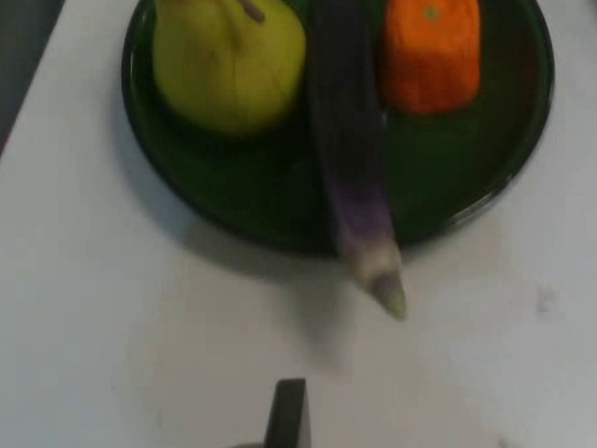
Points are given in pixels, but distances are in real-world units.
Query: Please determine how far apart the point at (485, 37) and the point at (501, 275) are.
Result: 0.140m.
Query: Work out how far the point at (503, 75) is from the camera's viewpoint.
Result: 0.437m.
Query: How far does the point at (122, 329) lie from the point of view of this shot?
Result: 0.393m.
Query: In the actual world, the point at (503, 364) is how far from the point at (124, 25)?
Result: 0.286m.
